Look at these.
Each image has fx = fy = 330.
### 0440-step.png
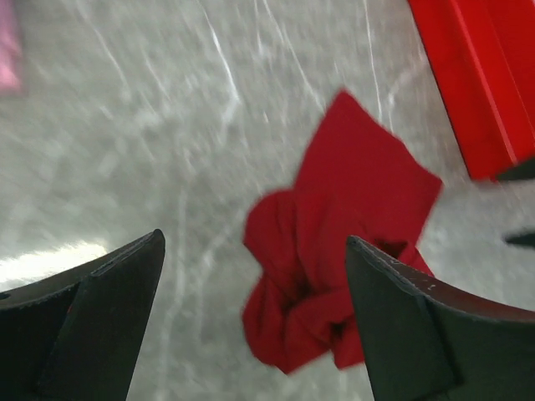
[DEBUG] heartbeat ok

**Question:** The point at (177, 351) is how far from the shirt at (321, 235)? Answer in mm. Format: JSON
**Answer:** {"result_mm": 173}

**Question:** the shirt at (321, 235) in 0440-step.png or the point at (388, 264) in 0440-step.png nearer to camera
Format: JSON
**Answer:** {"result": "point at (388, 264) in 0440-step.png"}

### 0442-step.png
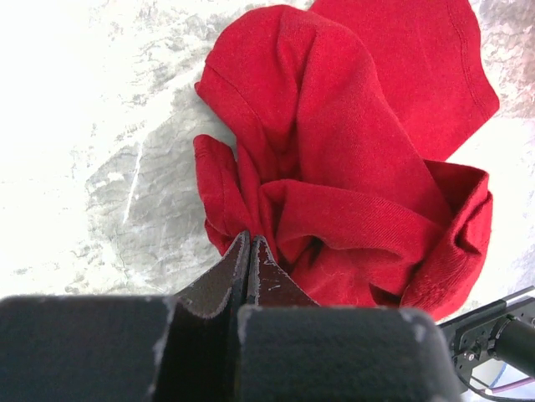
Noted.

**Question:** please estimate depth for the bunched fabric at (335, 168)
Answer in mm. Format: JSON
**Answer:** {"result_mm": 184}

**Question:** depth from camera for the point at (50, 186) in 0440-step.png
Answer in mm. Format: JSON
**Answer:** {"result_mm": 289}

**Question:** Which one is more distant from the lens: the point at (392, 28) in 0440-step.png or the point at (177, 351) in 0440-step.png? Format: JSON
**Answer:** {"result": "point at (392, 28) in 0440-step.png"}

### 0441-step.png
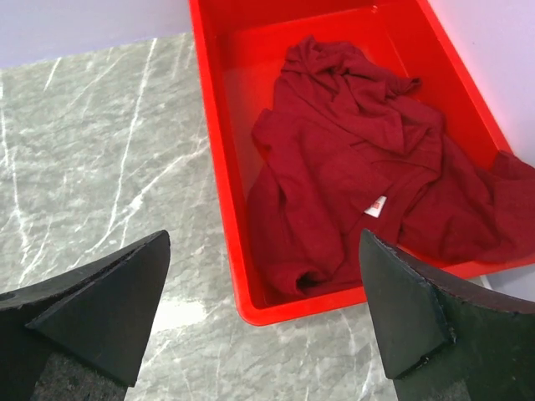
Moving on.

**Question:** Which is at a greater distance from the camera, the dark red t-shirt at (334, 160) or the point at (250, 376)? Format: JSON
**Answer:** {"result": "dark red t-shirt at (334, 160)"}

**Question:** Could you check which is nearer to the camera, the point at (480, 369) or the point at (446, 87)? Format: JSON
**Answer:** {"result": "point at (480, 369)"}

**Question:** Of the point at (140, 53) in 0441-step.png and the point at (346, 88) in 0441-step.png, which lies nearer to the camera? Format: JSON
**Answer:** {"result": "point at (346, 88) in 0441-step.png"}

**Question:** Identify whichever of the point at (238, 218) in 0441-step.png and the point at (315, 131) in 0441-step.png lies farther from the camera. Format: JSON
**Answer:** {"result": "point at (315, 131) in 0441-step.png"}

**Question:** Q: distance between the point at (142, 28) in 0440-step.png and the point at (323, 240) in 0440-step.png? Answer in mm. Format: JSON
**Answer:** {"result_mm": 306}

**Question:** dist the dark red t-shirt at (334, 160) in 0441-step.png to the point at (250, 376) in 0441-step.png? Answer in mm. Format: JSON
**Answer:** {"result_mm": 252}

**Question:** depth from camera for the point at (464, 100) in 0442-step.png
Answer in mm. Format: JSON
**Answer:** {"result_mm": 328}

